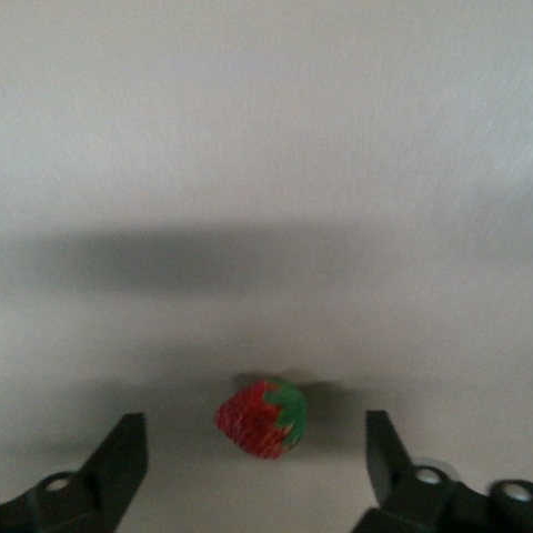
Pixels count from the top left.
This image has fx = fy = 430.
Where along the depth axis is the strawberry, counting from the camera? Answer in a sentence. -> It's 16.7 cm away.
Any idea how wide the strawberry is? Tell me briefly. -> Just about 3.2 cm.
